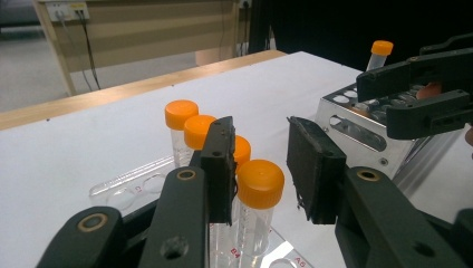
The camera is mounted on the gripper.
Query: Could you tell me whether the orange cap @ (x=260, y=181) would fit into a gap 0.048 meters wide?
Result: Yep
